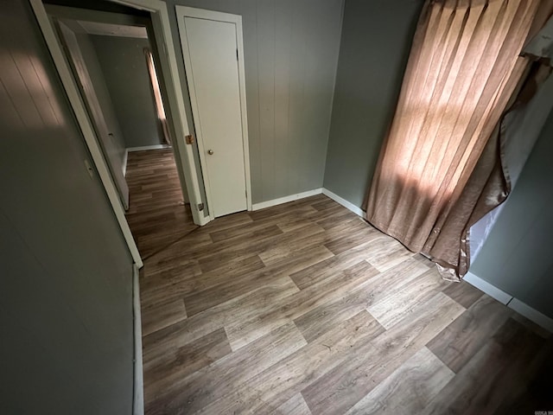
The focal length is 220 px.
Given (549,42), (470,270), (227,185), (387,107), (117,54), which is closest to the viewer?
(549,42)

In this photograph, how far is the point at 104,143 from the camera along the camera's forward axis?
2566mm

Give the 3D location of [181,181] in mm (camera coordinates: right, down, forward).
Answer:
(-1295, -361, 2953)

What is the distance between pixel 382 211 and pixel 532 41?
159 centimetres

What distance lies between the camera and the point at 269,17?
6.84 feet

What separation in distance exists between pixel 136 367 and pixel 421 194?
99.2 inches

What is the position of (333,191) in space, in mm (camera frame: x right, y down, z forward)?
(840, -237, 3203)

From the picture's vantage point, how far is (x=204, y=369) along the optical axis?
4.27 ft

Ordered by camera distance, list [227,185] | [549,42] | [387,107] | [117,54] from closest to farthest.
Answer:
1. [549,42]
2. [387,107]
3. [227,185]
4. [117,54]

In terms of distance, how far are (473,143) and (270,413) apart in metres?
2.21

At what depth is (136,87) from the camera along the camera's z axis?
5008 millimetres

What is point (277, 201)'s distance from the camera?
3098 millimetres

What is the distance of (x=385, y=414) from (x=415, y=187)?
5.71 ft

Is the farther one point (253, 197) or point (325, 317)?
point (253, 197)

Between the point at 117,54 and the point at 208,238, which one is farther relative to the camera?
the point at 117,54

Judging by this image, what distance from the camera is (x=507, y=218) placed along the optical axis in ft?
5.24

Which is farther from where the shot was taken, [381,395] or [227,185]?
[227,185]

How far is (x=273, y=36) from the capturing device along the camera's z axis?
2166 mm

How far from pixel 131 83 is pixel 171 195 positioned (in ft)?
11.6

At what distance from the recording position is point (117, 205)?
172 cm

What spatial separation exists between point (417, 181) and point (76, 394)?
98.3 inches

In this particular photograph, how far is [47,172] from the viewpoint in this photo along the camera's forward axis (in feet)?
2.84

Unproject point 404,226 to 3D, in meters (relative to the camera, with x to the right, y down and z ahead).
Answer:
(1.33, 0.20, 2.24)
